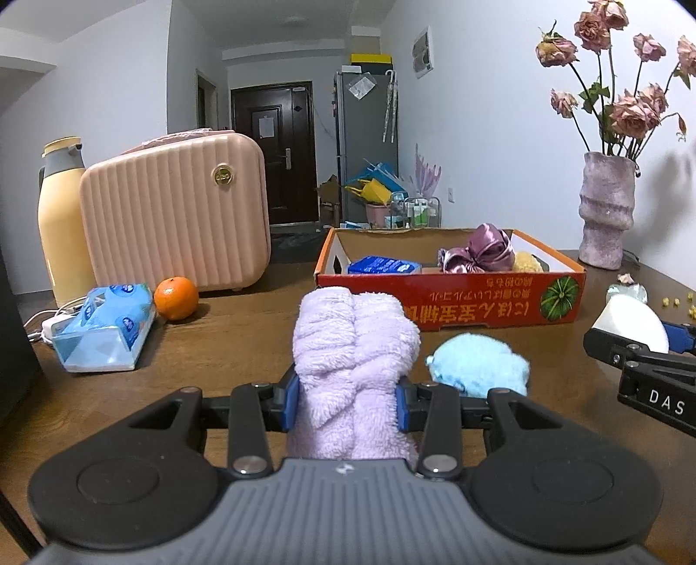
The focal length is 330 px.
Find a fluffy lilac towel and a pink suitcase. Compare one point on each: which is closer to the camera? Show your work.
Fluffy lilac towel: at (355, 348), depth ≈ 13.4 cm
Pink suitcase: at (174, 213), depth ≈ 40.5 cm
Depths: 13.4 < 40.5
Closer to the camera: fluffy lilac towel
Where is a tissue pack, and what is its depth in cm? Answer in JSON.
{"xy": [105, 326], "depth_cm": 26.7}
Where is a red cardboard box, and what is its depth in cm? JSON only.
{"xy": [448, 300], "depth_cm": 33.4}
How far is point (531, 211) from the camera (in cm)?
108.8
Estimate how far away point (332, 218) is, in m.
3.966
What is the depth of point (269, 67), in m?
3.712
